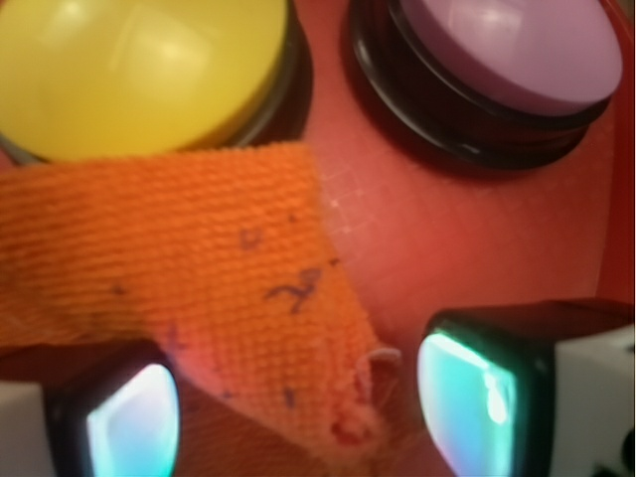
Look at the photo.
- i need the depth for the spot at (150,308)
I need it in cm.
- approx. 6.8 centimetres
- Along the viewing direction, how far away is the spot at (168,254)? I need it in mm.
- approx. 67 millimetres
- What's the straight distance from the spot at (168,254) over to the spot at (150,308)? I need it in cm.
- approx. 1.2 centimetres
